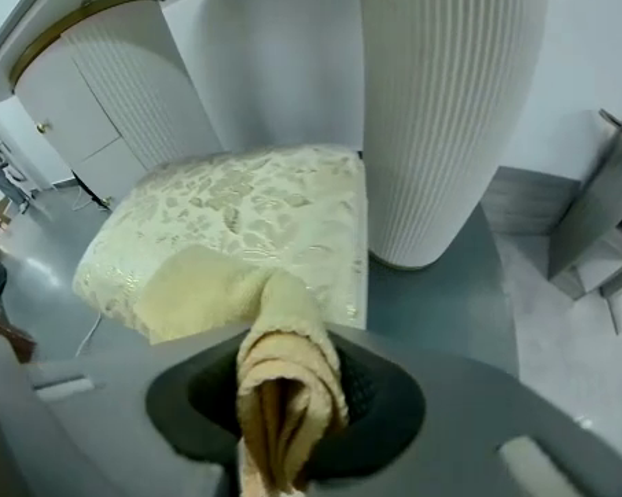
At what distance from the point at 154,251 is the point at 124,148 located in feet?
1.03

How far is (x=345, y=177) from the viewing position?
0.19m

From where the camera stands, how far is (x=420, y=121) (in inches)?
9.39

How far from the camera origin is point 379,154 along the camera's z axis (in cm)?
34.3

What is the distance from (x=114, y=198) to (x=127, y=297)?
1.277 ft

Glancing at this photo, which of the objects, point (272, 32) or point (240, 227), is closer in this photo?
point (240, 227)

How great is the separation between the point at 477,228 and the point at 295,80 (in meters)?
0.77

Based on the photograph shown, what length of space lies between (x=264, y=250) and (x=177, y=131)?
0.42m

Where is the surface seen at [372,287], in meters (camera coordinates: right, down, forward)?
(0.169, 0.108, 0.565)

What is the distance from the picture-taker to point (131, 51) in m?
0.18

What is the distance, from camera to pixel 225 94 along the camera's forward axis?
58.4cm

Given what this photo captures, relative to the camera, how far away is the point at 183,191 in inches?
8.05

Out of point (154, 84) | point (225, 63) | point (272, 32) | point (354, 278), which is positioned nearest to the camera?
point (354, 278)

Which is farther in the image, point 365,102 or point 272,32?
point 272,32

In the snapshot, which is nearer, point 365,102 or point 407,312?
point 365,102

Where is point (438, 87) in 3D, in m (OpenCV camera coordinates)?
(0.162, -0.187, 0.189)

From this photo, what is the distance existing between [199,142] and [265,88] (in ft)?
1.10

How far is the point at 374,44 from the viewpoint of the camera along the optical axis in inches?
8.26

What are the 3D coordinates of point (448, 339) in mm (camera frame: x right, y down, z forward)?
(353, 240, 480)

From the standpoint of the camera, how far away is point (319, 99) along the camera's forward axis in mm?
586

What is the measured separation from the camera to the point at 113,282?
5.91 inches

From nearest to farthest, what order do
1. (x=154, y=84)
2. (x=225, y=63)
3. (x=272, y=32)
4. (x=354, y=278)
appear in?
(x=354, y=278)
(x=154, y=84)
(x=272, y=32)
(x=225, y=63)

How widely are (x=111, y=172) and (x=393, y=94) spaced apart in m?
0.54
